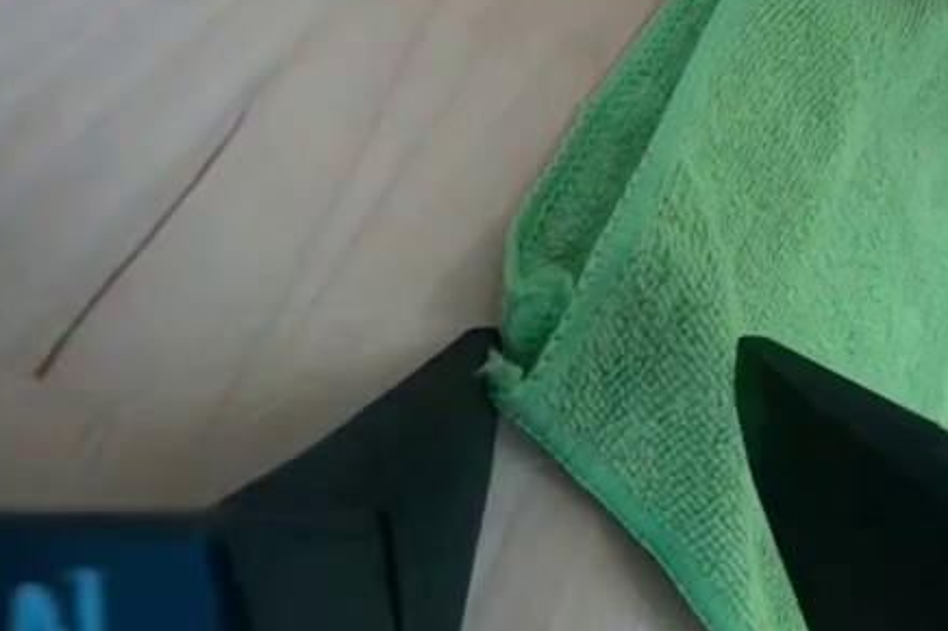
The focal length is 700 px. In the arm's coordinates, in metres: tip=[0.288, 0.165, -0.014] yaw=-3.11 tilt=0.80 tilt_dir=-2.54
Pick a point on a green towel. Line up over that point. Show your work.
Green towel: pixel (777, 196)
Going straight down, the gripper lands at: (602, 375)
Error right in the picture ≈ 0.053 m
Error up in the picture ≈ 0.032 m
Picture right, in the arm's axes = (cos(yaw), sin(yaw)) = (cos(-3.11), sin(-3.11)) = (-1.000, -0.032)
Picture up, in the arm's axes = (-sin(yaw), cos(yaw)) = (0.032, -1.000)
Move = error right · picture right + error up · picture up = 0.053 · (-1.000, -0.032) + 0.032 · (0.032, -1.000) = (-0.052, -0.034) m
New position = tip + move = (0.288, 0.165) + (-0.052, -0.034) = (0.236, 0.131) m
Distance to move = √((-0.052)² + (-0.034)²) = 0.062 m
Lined up before the move (within 0.02 m)? 0.062 ≥ 0.02, so no
